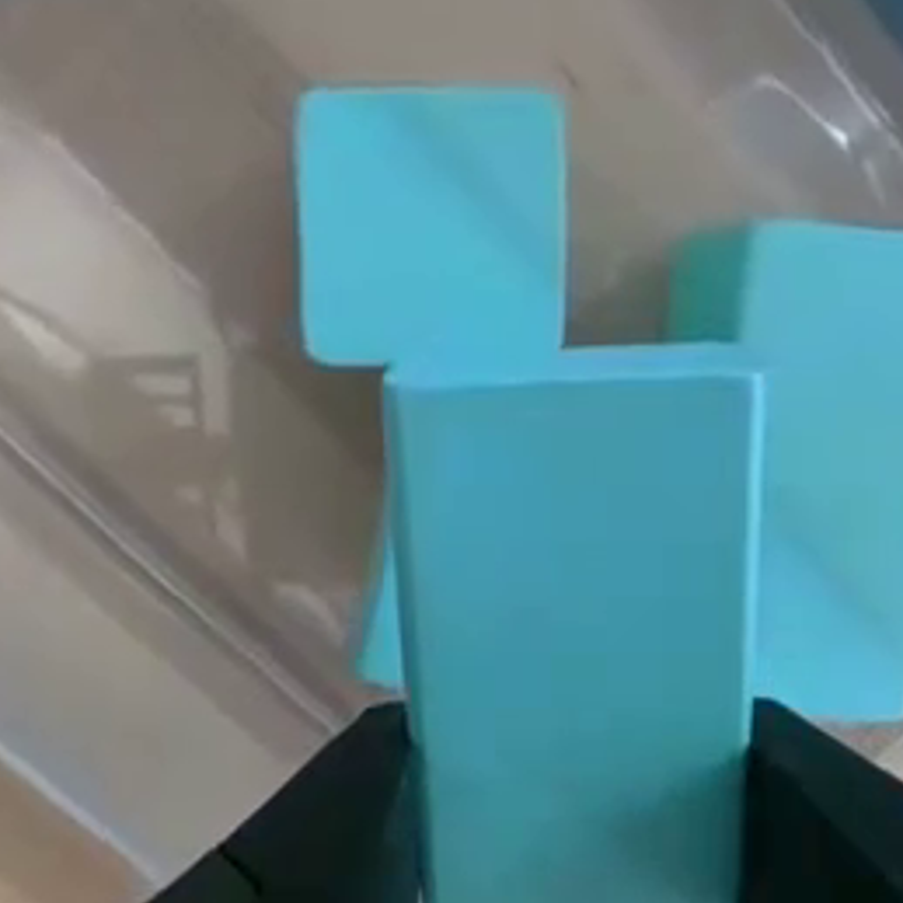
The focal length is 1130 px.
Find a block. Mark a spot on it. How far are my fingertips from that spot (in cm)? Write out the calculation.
Where the fingertips would meet: at (570, 750), depth ≈ 10.9 cm
Block: at (573, 454), depth ≈ 8.7 cm
Ahead = object depth − fingertip depth = 8.7 − 10.9 = -2.2 cm
Right of the fingertips ≈ -0.2 cm
Down from the fingertips ≈ -2.6 cm
Total distance = √(ahead² + right² + down²) = √((-2.2)² + (-0.2)² + (-2.6)²) = 3.4 cm
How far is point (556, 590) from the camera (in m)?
0.091
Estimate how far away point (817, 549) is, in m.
0.140
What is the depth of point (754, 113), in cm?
16.2
